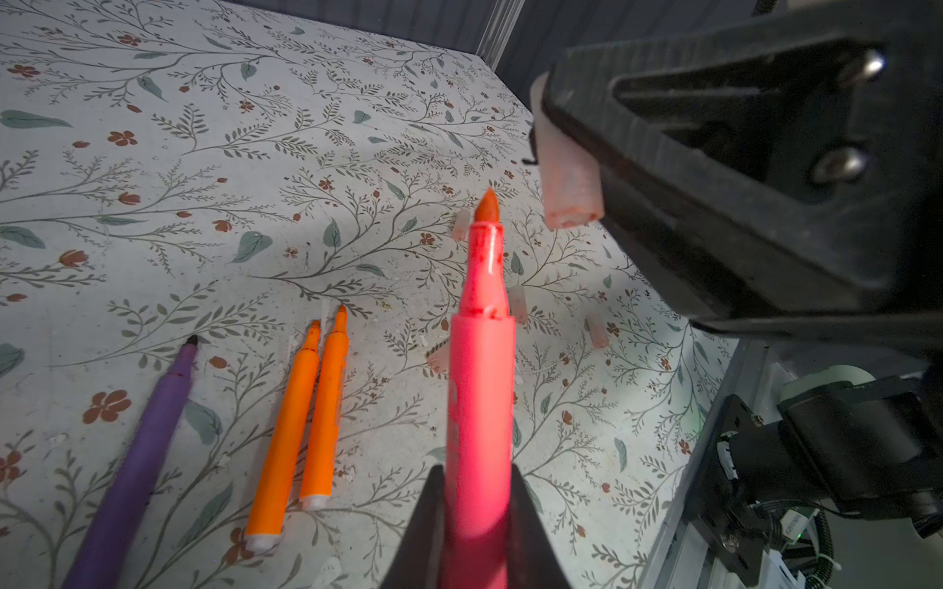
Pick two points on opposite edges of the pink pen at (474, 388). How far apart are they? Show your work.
True size ≈ 1.3 cm
Endpoints: (448, 388), (512, 390)
Size in pixels = √((512 - 448)² + (390 - 388)²) = 64 px
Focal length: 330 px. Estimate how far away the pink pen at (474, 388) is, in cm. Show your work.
Distance = focal length · true size / size in pixels = 330 · 1.3 / 64 = 6.7 cm
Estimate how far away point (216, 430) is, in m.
0.183
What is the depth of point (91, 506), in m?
0.149
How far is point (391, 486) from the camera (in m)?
0.205
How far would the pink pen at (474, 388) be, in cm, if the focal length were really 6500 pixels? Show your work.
Distance = focal length · true size / size in pixels = 6500 · 1.3 / 64 = 132.0 cm
